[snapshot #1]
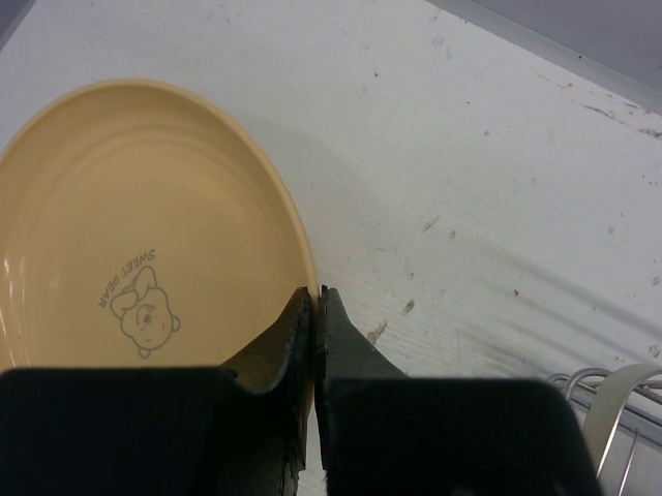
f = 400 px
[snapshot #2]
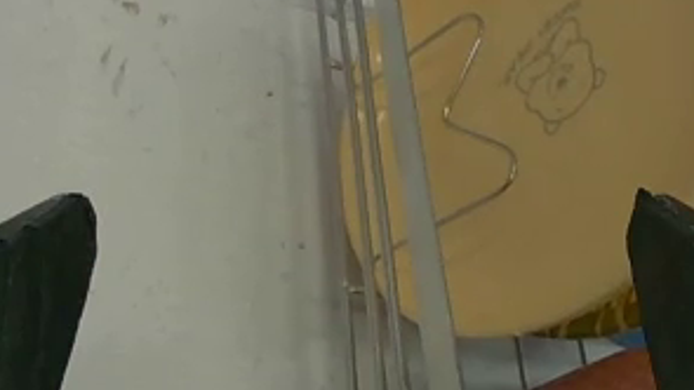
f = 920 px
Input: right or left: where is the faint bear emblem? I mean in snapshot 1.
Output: Left.
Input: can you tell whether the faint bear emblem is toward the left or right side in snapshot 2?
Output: Right.
